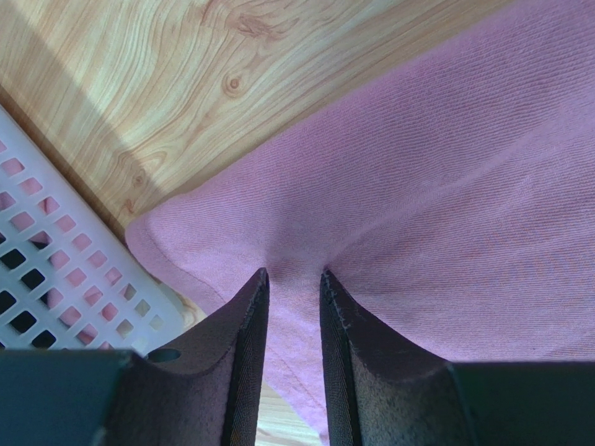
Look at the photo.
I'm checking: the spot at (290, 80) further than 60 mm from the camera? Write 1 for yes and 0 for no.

1

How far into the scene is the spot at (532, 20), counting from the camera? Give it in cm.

Roughly 8 cm.

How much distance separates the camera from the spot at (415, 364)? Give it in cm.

Approximately 7 cm.

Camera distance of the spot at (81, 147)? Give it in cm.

The spot at (81, 147) sits about 18 cm away.

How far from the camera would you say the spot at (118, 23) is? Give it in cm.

It's about 13 cm away.

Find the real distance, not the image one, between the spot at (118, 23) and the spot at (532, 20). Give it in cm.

About 12 cm.

